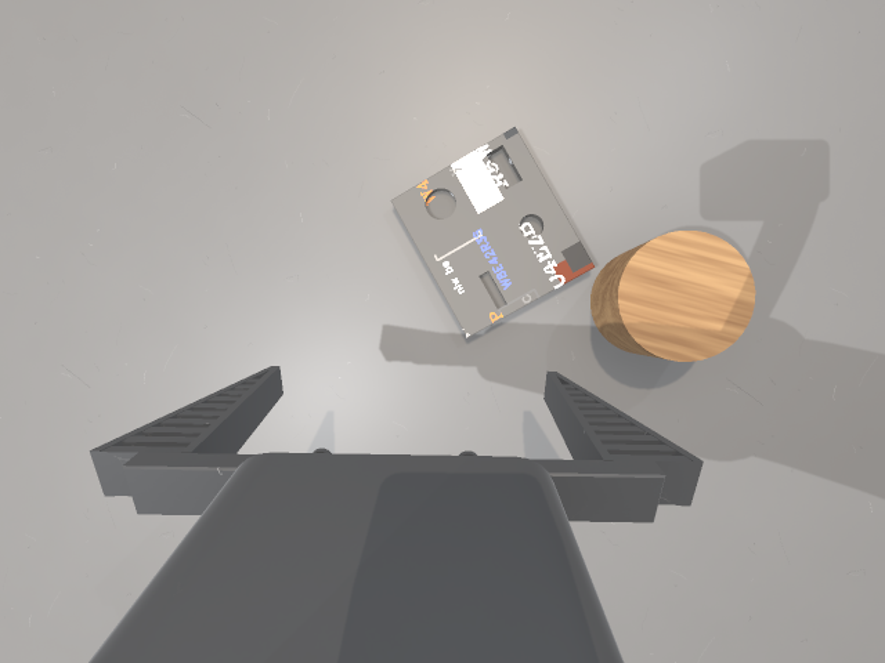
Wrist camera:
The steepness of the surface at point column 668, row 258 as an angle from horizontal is 0°.
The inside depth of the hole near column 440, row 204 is 0.004 m.
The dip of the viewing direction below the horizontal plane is 86°.
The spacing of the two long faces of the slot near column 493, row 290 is 0.006 m.
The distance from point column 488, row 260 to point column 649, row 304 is 0.078 m.
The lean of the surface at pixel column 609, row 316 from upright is 0°.
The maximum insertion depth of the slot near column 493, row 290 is 0.004 m.
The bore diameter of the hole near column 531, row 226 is 0.012 m.
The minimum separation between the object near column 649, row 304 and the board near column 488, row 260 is 0.005 m.
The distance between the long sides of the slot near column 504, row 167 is 0.010 m.
